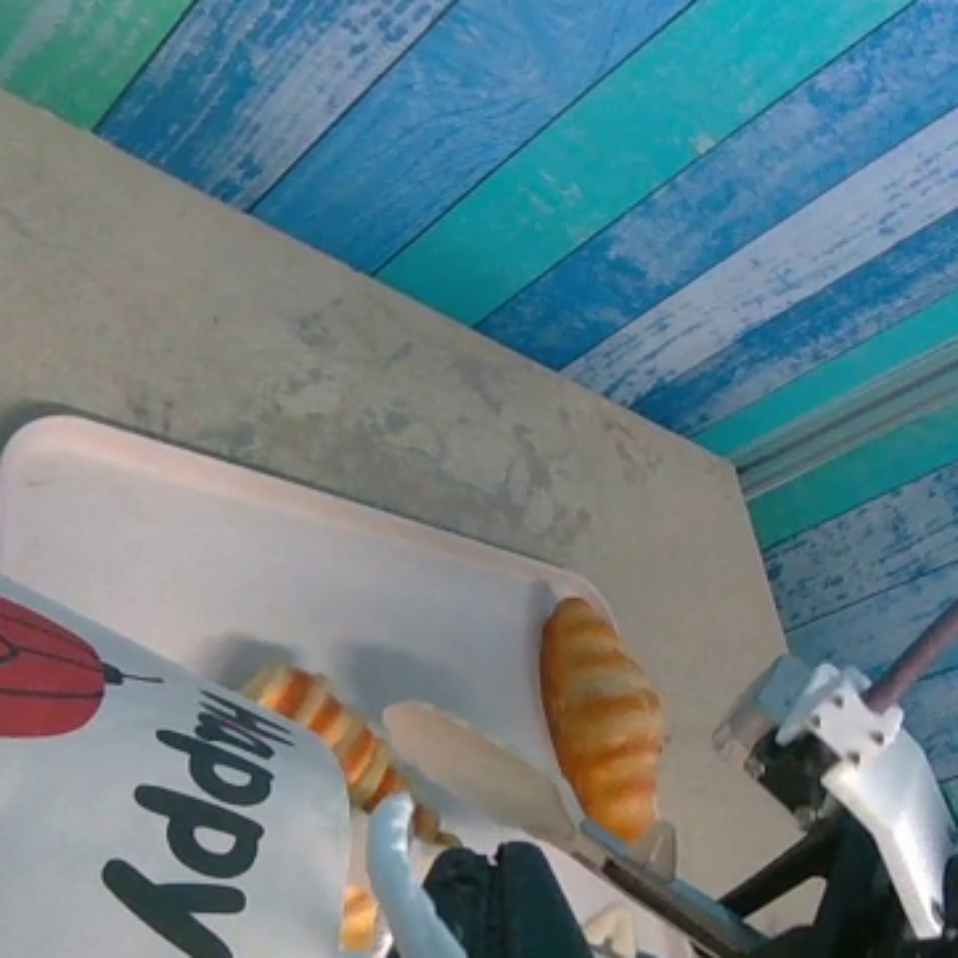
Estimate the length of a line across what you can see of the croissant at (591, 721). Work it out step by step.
Physical span ≈ 6.0 cm
Endpoints: (552, 730), (660, 706)
Span in pixels = √((660 - 552)² + (730 - 706)²) = 111 px
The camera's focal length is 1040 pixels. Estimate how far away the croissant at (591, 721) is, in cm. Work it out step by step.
Distance from the camera = focal length × physical span / span in pixels = 1040 × 6.0 / 111 = 56.2 cm
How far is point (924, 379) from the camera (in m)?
0.865
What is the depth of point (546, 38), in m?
0.520
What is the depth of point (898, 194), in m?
0.676
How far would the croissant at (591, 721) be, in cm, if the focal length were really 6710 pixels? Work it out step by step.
Distance from the camera = focal length × physical span / span in pixels = 6710 × 6.0 / 111 = 362.7 cm
